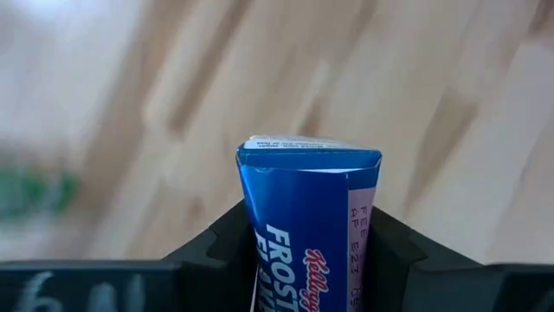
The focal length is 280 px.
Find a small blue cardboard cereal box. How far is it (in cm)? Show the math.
Location: (308, 226)
Edge pixels: (251, 224), (369, 224)
Apparent size = 369 - 251 = 118 px
Real size ≈ 2.9 cm
Depth = focal length × real size / apparent size = 280 × 2.9 / 118 = 6.9 cm
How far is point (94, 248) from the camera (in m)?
0.235
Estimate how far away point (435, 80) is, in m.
0.229
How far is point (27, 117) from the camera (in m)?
0.246
